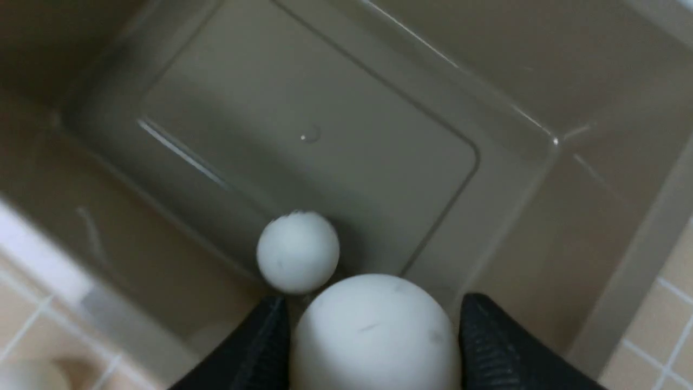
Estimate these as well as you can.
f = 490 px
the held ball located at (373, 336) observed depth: 9.7 centimeters
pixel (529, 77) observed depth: 26.9 centimeters
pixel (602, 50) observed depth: 22.6 centimeters
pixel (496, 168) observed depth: 27.5 centimeters
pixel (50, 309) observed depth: 25.1 centimeters
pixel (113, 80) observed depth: 27.2 centimeters
